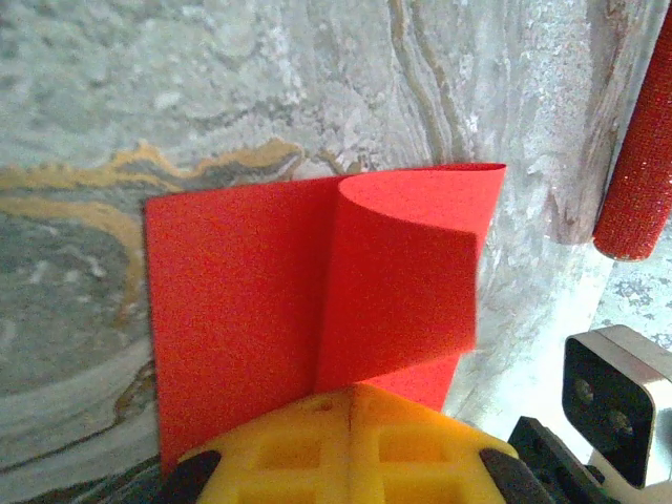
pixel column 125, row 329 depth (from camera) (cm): 5.0
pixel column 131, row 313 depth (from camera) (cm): 5.0
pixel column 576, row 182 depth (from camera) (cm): 21.6
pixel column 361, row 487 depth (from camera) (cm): 5.4
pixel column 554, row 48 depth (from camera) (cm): 12.9
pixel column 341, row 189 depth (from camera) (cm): 7.1
